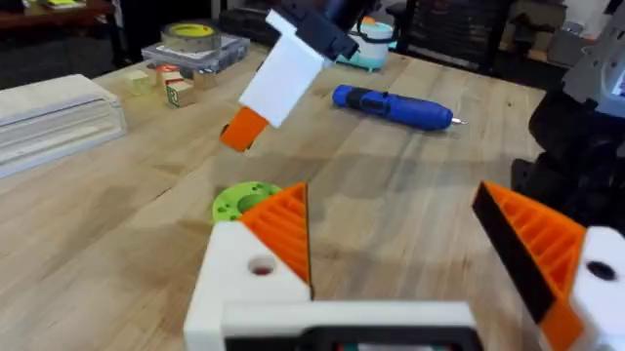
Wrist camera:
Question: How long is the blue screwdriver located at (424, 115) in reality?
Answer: 239 mm

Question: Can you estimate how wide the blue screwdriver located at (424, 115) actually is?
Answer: 43 mm

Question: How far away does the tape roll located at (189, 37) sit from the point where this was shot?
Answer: 667 mm

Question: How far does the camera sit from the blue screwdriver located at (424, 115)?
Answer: 580 mm

